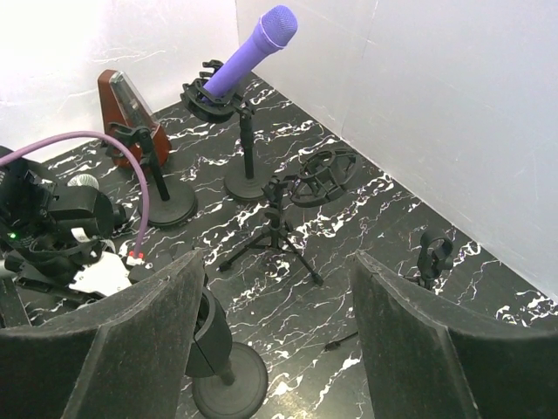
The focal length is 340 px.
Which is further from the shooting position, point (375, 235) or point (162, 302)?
point (375, 235)

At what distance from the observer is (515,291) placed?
23.26 inches

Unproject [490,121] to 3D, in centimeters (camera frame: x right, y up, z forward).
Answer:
(32.8, 14.2, 52.6)

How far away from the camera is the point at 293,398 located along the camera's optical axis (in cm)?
48.9

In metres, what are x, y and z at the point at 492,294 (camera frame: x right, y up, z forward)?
(0.370, -0.142, 0.588)

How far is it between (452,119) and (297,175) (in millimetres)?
325

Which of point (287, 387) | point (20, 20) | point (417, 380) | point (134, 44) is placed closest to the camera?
point (417, 380)

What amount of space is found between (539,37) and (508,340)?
54.1 centimetres

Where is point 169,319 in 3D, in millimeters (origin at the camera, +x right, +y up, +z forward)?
(-33, -32, 103)

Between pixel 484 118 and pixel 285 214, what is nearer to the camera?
pixel 484 118

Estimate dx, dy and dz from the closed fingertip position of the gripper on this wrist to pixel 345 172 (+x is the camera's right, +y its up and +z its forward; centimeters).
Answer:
(7.8, 6.6, 24.5)

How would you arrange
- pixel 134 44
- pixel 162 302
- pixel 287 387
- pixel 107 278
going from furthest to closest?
1. pixel 134 44
2. pixel 287 387
3. pixel 107 278
4. pixel 162 302

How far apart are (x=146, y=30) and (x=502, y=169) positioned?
77.4 cm

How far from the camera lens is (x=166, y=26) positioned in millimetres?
785

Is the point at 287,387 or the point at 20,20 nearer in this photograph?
the point at 287,387

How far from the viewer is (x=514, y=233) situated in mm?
585

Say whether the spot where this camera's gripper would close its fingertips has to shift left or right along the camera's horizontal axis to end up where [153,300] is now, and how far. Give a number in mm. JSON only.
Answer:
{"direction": "left", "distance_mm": 32}

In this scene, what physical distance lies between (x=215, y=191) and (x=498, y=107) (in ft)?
1.691

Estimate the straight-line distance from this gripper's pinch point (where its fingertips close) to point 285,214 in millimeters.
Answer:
530

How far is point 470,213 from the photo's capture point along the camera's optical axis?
63.5 centimetres

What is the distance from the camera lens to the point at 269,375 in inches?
19.94

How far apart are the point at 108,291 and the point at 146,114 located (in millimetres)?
394

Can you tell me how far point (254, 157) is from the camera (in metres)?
0.767

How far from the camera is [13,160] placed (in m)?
0.354

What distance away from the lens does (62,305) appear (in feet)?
1.844

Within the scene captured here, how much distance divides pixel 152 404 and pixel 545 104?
0.576 m

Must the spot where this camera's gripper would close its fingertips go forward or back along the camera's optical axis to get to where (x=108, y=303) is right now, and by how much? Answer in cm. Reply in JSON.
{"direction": "back", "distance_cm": 6.1}
